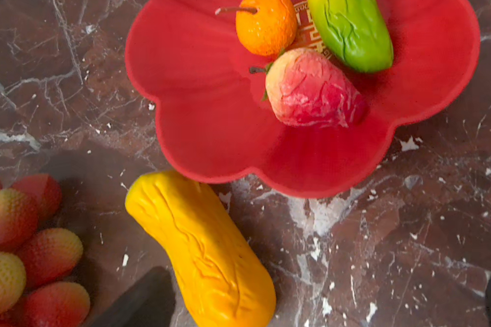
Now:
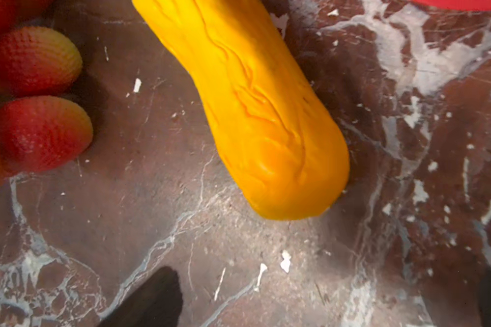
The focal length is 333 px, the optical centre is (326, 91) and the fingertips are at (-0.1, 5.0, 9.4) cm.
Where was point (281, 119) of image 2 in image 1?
[223, 275]
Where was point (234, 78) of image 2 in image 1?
[192, 252]
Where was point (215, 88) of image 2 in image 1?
[181, 260]
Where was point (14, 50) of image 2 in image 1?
[36, 252]
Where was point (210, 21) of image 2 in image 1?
[177, 216]
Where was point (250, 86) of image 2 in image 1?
[203, 256]
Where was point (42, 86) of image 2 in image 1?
[54, 275]
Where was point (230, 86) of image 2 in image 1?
[190, 258]
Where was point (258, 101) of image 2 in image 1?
[208, 265]
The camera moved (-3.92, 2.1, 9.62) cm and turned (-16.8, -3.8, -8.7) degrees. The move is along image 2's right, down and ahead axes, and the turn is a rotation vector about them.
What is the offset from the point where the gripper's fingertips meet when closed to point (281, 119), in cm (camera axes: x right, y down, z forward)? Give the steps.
In image 1: (223, 275)
Lens distortion: small
With the camera's turn undone = (223, 275) rotated by (16.8, 3.8, 8.7) degrees = (239, 147)
Disparity in x = 239 − 281 = -42 px
Pixels from centre = 239 − 326 = -87 px
Depth = (focal length × move right − pixels from centre × move ahead) / disparity = (333 × (-3.92) − (-87) × 9.62) / (-42) = (-1305.36 − (-836.94)) / (-42) = -468.42 / (-42) = 11.2 cm
Right of the camera = (x − centre x) × depth / focal length = (281 − 326) × 11.2 / 333 = -1.5 cm
Down from the camera = (y − centre y) × depth / focal length = (119 − 91) × 11.2 / 333 = 0.9 cm
From the fingertips = (right, down, depth) − fingertips = (-1.5, 0.9, 11.2) − (-0.1, 5.0, 9.4) = (-1.4, -4.1, 1.8) cm
Between the fingers? no
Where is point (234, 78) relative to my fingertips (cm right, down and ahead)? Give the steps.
In image 1: (192, 252)
Lens distortion: small, but non-square pixels can throw off triangulation
Depth by eye ≈ 12.2 cm
Right of the camera = (x − centre x) × depth / focal length = (234 − 326) × 12.2 / 333 = -3.4 cm
Down from the camera = (y − centre y) × depth / focal length = (78 − 91) × 12.2 / 333 = -0.5 cm
From the fingertips = (right, down, depth) − fingertips = (-3.4, -0.5, 12.2) − (-0.1, 5.0, 9.4) = (-3.3, -5.5, 2.8) cm
Between the fingers? no
